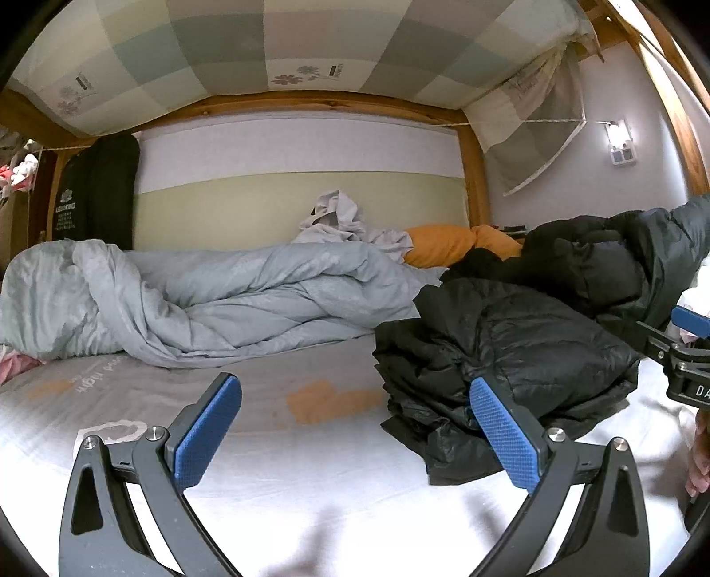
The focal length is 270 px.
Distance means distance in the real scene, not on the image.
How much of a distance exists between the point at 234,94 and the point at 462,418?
117.9 cm

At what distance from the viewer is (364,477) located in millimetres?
207

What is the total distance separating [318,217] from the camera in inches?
33.93

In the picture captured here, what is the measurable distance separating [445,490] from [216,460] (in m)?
0.225

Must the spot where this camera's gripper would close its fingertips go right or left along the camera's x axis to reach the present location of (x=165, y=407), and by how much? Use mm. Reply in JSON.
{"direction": "left", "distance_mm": 289}

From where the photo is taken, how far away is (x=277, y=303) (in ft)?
1.975

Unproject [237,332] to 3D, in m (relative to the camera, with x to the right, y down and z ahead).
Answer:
(-0.243, 0.076, 0.534)

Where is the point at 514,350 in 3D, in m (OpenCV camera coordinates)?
(0.136, 0.045, 0.199)

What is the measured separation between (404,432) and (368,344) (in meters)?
0.352

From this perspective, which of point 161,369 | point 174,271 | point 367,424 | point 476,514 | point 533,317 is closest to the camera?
point 476,514

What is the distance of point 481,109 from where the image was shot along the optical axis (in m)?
0.877

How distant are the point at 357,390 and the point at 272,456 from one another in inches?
6.88

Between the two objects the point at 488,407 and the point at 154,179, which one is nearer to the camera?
the point at 488,407

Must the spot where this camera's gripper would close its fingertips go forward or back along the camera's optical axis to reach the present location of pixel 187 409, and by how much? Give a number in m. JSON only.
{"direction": "back", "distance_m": 0.052}

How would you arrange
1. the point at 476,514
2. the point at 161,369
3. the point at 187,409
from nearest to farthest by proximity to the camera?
the point at 187,409
the point at 476,514
the point at 161,369

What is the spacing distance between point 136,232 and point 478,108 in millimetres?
1518

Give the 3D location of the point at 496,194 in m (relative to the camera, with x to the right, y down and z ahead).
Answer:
(0.638, -0.454, 1.037)

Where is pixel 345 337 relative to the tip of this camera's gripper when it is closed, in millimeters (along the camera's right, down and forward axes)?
(-19, 63, 514)

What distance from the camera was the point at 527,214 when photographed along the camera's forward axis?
2.903 ft

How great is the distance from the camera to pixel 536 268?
0.355 meters

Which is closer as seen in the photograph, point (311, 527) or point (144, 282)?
point (311, 527)

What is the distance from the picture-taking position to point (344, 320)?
2.158 feet

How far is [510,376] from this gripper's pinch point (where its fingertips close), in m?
0.130

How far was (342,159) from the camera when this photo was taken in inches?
38.88

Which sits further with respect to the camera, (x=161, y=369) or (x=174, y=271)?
(x=174, y=271)

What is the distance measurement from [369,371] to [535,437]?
0.403 m

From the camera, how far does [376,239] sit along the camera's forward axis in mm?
906
